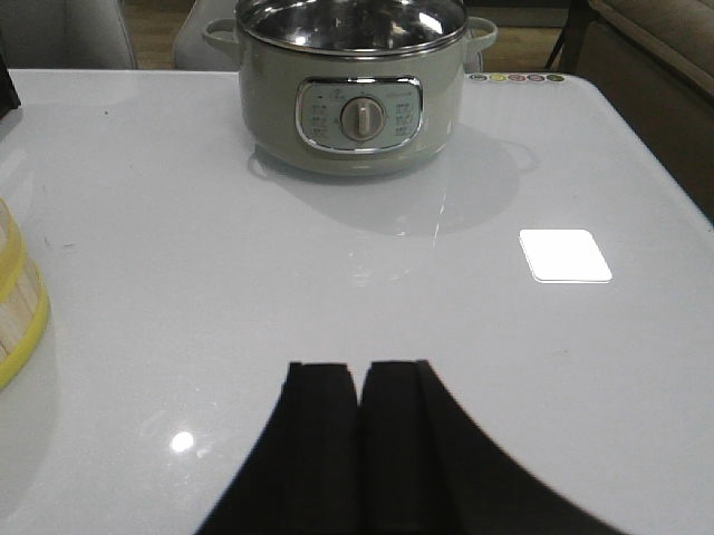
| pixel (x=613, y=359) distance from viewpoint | 16.2 inches |
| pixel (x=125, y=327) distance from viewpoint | 16.7 inches |
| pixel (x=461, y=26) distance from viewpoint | 21.6 inches |
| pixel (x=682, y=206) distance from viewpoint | 22.4 inches |
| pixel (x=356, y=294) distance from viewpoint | 17.8 inches |
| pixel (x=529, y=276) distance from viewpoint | 18.8 inches |
